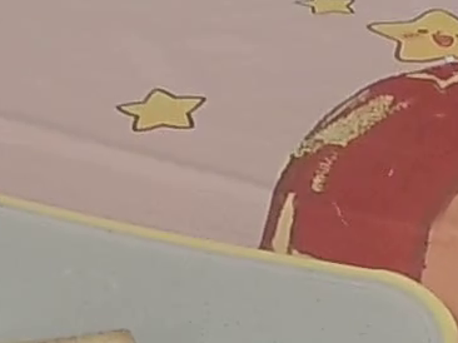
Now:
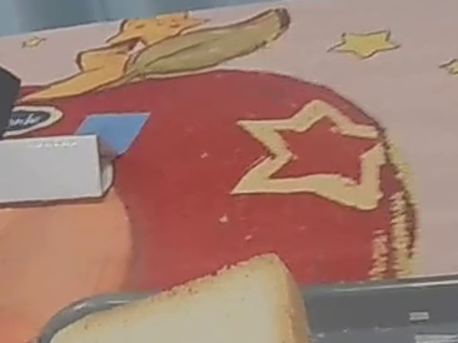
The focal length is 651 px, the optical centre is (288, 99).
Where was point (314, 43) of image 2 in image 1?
out of view
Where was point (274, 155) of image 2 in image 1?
out of view
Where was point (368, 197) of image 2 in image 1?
out of view
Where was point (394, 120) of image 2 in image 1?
out of view
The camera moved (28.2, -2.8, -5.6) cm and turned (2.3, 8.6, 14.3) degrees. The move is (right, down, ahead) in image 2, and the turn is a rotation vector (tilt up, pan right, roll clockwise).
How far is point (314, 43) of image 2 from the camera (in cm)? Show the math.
Same point in image 1: out of view, so can't triangulate
Depth by eye ≈ 40.4 cm
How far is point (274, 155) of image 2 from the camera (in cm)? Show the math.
Same point in image 1: out of view, so can't triangulate
Depth by eye ≈ 28.9 cm
